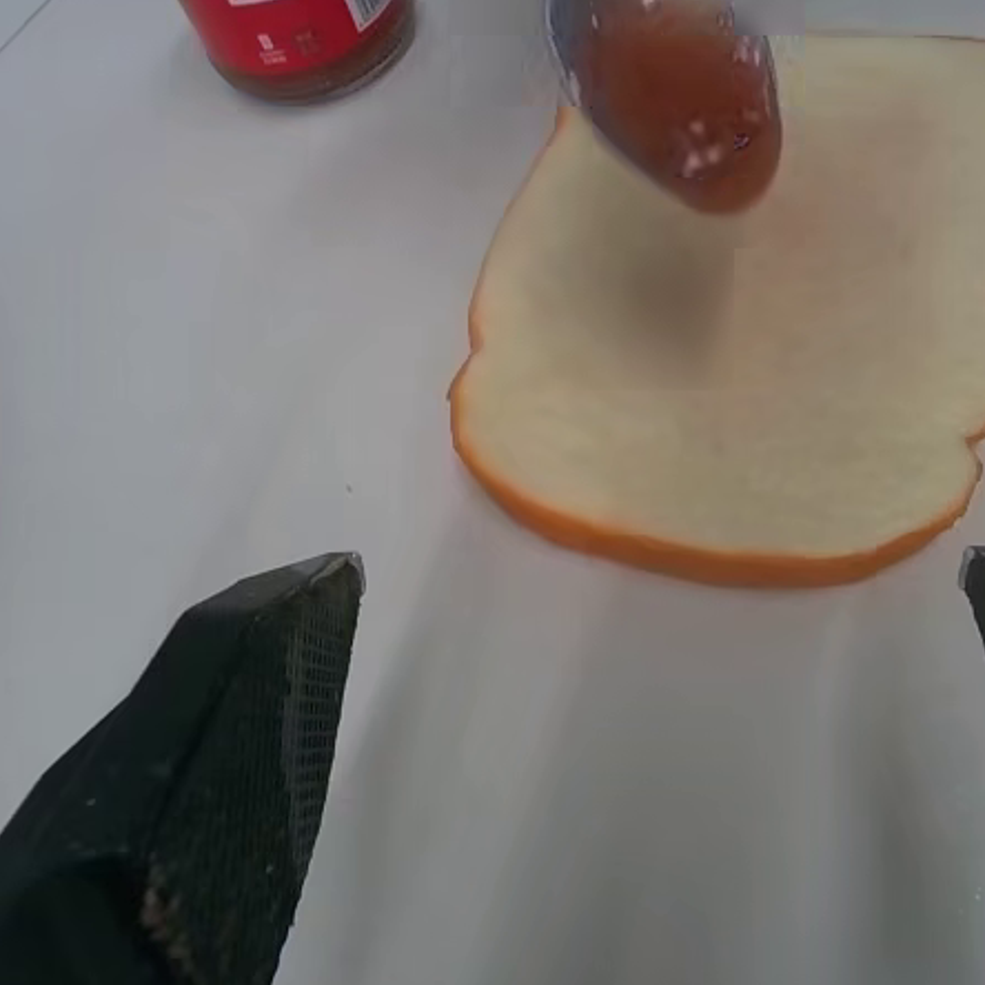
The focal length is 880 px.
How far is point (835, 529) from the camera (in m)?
0.146
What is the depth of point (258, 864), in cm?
7.1
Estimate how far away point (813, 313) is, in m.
0.163
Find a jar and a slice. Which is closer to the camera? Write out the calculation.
Jar: pixel (293, 32), depth ≈ 20.8 cm
Slice: pixel (753, 398), depth ≈ 15.7 cm
Compare the depths: 15.7 < 20.8
Closer to the camera: slice
